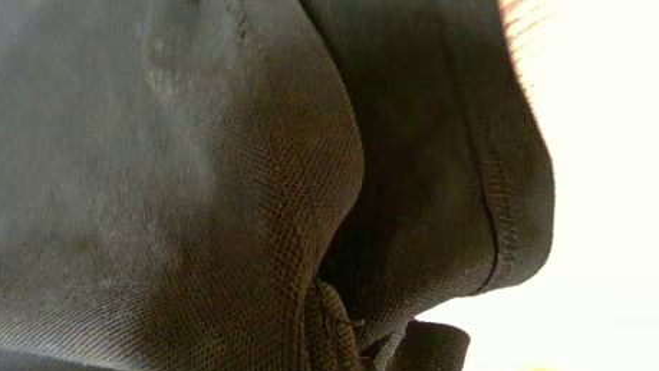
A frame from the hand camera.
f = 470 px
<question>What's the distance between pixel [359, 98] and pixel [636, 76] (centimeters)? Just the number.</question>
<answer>10.0</answer>
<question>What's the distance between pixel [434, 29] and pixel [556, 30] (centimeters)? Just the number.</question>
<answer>4.3</answer>
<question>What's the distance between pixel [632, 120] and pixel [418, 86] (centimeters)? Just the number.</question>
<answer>8.4</answer>
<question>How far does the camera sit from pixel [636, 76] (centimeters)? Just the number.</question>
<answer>16.5</answer>
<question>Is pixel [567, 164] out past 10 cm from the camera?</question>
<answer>yes</answer>
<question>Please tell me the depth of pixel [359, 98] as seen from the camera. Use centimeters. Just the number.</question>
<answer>15.6</answer>
